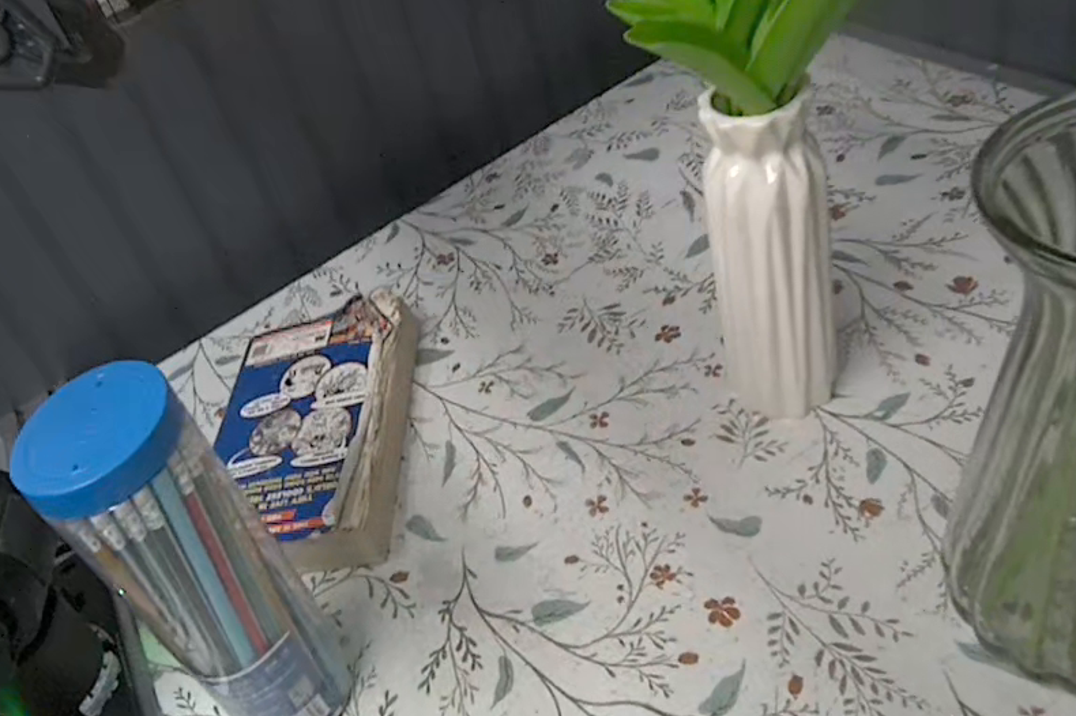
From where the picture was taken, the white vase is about 426 millimetres away.
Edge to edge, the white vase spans 57 millimetres.
